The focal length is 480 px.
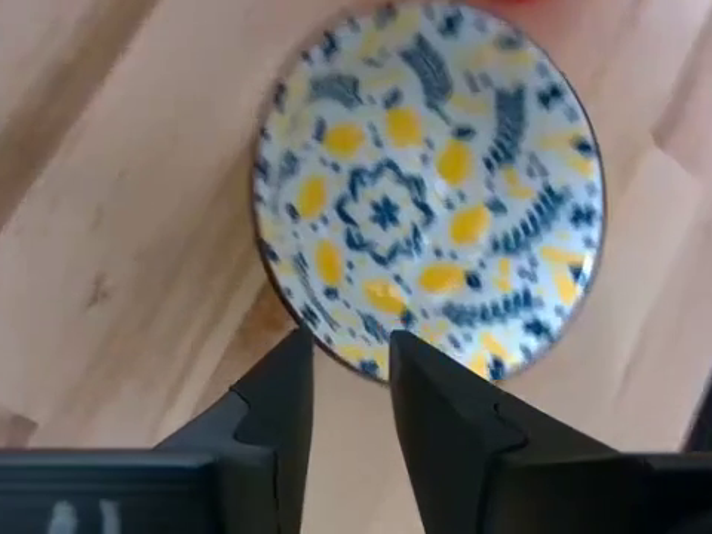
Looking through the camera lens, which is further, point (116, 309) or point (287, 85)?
point (116, 309)

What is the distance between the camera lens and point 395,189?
0.19 m

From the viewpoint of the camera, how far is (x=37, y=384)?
0.528 ft

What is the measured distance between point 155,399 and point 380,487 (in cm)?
10.2

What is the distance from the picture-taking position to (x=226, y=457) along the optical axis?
0.111 ft

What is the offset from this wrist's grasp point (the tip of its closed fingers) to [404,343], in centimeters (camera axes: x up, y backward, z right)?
(0.4, 1.1, 0.9)

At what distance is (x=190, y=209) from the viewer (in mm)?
180

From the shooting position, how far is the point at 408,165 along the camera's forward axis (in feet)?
0.62

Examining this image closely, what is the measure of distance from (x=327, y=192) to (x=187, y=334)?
7.6cm

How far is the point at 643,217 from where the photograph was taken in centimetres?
25.8

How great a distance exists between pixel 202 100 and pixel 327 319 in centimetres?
10.0

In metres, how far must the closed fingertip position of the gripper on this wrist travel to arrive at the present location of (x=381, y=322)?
0.06

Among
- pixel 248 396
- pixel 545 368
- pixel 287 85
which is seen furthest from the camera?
pixel 545 368

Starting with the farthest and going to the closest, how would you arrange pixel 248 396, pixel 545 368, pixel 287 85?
pixel 545 368, pixel 287 85, pixel 248 396

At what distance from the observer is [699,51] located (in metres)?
0.27

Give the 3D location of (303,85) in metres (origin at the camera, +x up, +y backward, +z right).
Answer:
(0.054, -0.142, -0.016)

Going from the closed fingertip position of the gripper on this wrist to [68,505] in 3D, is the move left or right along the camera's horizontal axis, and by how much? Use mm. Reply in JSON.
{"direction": "left", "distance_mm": 22}

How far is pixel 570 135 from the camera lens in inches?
6.78

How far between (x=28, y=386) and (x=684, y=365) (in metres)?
0.31

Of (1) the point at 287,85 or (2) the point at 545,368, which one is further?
(2) the point at 545,368

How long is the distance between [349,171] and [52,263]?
4.44 inches

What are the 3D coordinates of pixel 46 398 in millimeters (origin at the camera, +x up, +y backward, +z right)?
(-47, -162, -111)

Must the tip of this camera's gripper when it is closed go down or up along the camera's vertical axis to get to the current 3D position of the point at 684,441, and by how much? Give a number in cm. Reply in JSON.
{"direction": "down", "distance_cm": 7.2}

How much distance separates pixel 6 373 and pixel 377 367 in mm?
130

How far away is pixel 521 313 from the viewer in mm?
174

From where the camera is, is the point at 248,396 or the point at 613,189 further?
the point at 613,189

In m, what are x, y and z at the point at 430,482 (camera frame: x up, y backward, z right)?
(-0.036, -0.082, 0.012)
